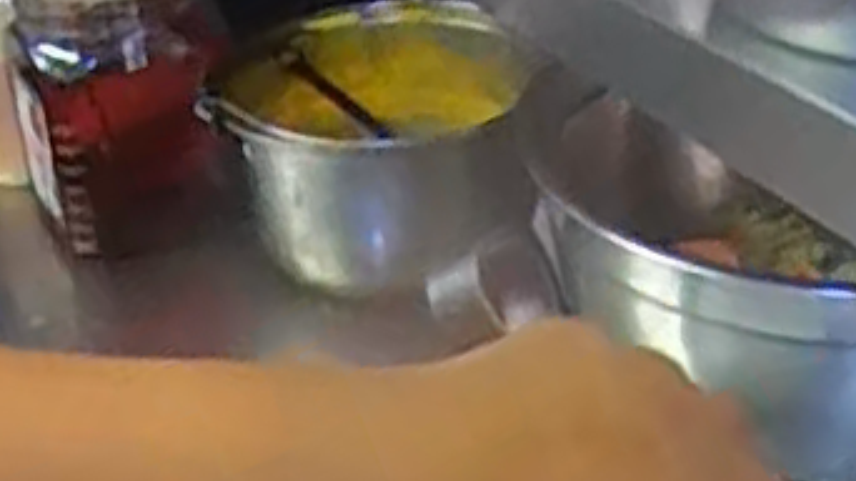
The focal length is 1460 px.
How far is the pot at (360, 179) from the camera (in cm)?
91.5
